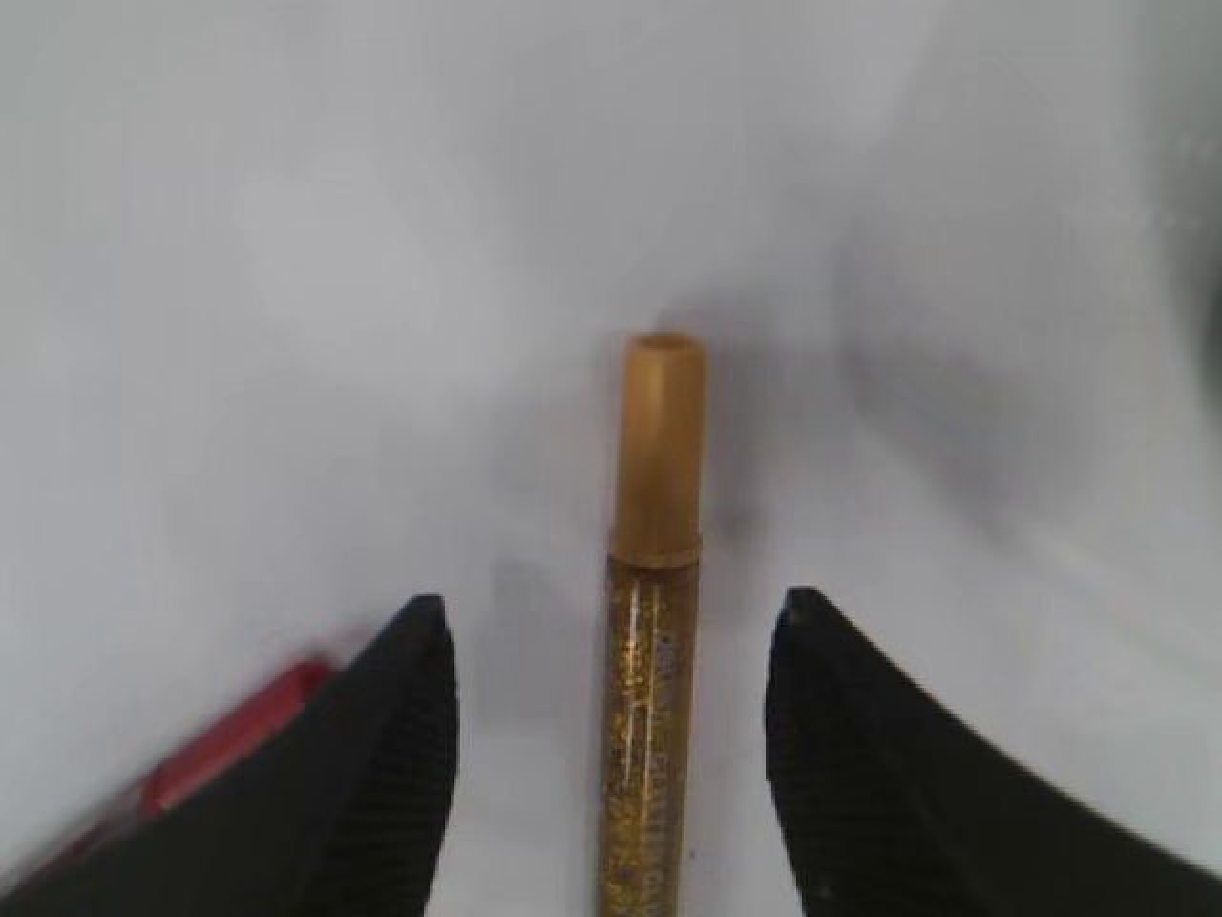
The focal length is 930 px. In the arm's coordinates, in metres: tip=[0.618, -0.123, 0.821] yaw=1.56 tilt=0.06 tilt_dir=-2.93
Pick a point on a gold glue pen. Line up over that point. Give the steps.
Gold glue pen: at (650, 650)
Where the gripper would land: (605, 558)
Gap right in the picture ~ 0.006 m
Gap up in the picture ~ -0.014 m
Picture right, in the arm's axes = (cos(yaw), sin(yaw)) = (cos(1.56), sin(1.56)) = (0.011, 1.000)
Picture up, in the arm's axes = (-sin(yaw), cos(yaw)) = (-1.000, 0.011)
Move = gap right * picture right + gap up * picture up = 0.006 * (0.011, 1.000) + (-0.014) * (-1.000, 0.011) = (0.014, 0.006) m
Target = tip + move = (0.618, -0.123) + (0.014, 0.006) = (0.632, -0.117) m
Length of the move = sqrt(0.014**2 + 0.006**2) = 0.015 m
Lined up already (within 0.02 m)? 0.015 < 0.02, so yes
